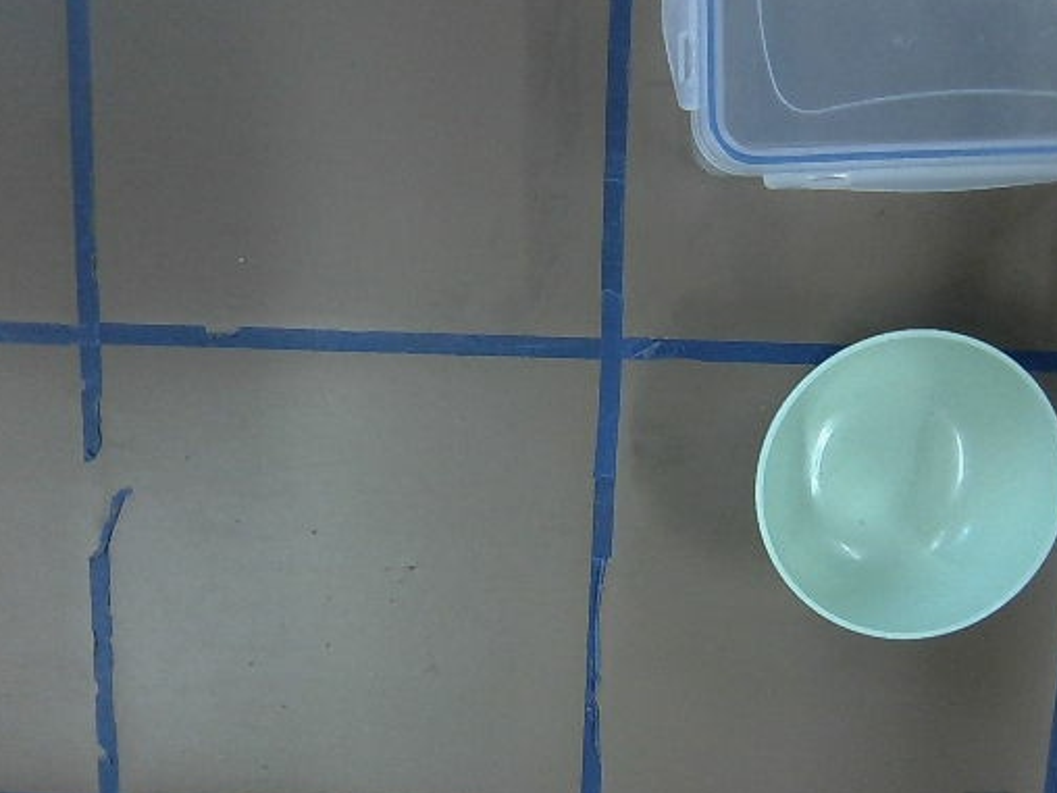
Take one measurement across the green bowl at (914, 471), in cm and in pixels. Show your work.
Physical size ≈ 13.4 cm
Edges: (800, 596), (1025, 371)
Size in the image = √((1025 − 800)² + (596 − 371)²) = 318 px
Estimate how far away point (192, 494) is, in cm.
46.6
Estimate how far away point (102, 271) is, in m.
0.45
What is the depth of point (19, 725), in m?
0.48
